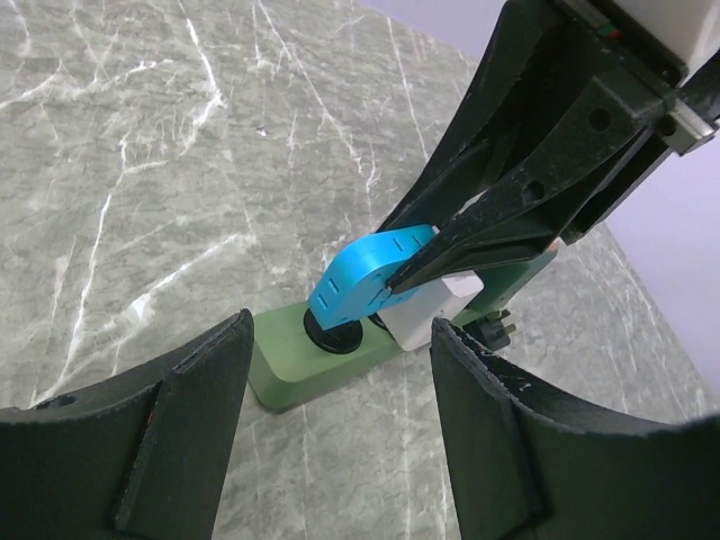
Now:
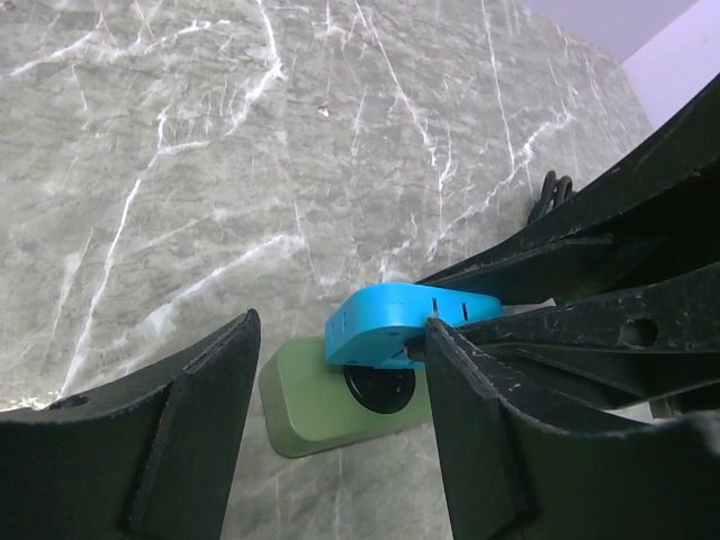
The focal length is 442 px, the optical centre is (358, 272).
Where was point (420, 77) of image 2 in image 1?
[342, 99]
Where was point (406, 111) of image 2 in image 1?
[333, 129]
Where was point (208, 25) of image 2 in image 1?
[154, 64]
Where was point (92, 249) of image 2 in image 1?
[77, 252]
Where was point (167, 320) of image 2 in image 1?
[146, 306]
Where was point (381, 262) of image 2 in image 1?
[323, 253]
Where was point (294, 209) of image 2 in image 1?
[244, 213]
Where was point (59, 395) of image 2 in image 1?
[63, 369]
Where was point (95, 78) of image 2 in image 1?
[61, 113]
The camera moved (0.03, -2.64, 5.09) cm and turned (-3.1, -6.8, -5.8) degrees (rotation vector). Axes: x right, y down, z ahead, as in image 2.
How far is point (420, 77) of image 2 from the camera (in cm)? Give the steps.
In image 1: (342, 99)
Lens distortion: small
Corrected for the turn = (342, 99) rotated by (3.1, 6.8, 5.8) degrees = (414, 72)
Shift in x = 414 - 420 = -6 px, too small to triangulate
Estimated depth: about 39.1 cm
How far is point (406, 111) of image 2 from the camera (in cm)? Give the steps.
In image 1: (333, 129)
Lens distortion: small
Corrected for the turn = (333, 129) rotated by (3.1, 6.8, 5.8) degrees = (402, 103)
Shift in y = 103 - 111 = -8 px, too small to triangulate
Estimated depth: about 35.9 cm
